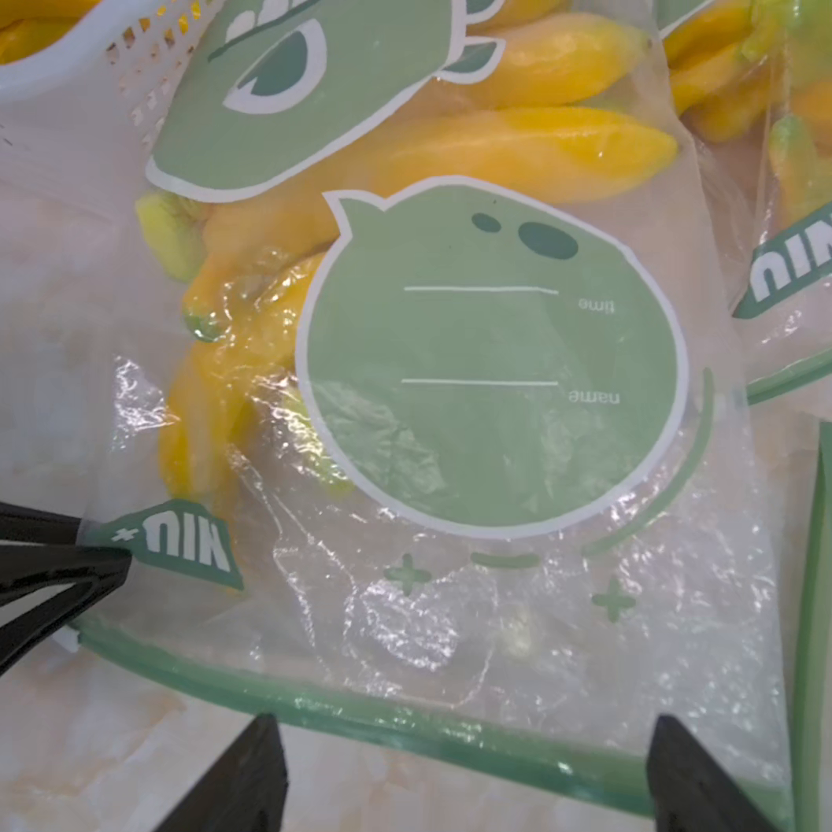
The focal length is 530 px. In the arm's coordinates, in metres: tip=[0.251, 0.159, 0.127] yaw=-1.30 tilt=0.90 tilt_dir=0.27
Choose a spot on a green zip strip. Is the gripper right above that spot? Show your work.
Green zip strip: pixel (430, 737)
Going straight down, the gripper lands at: (473, 735)
Error right in the image ~ -0.016 m
Error up in the image ~ 0.000 m
Image right, in the arm's axes = (cos(yaw), sin(yaw)) = (cos(-1.30), sin(-1.30)) = (0.267, -0.964)
Image up, in the arm's axes = (-sin(yaw), cos(yaw)) = (0.964, 0.267)
Move = error right * image right + error up * image up = -0.016 * (0.267, -0.964) + 0.000 * (0.964, 0.267) = (-0.004, 0.015) m
New position = tip + move = (0.251, 0.159) + (-0.004, 0.015) = (0.247, 0.174) m
Distance to move = sqrt((-0.004)**2 + 0.015**2) = 0.016 m
Lined up (within 0.02 m)? 0.016 < 0.02, so yes
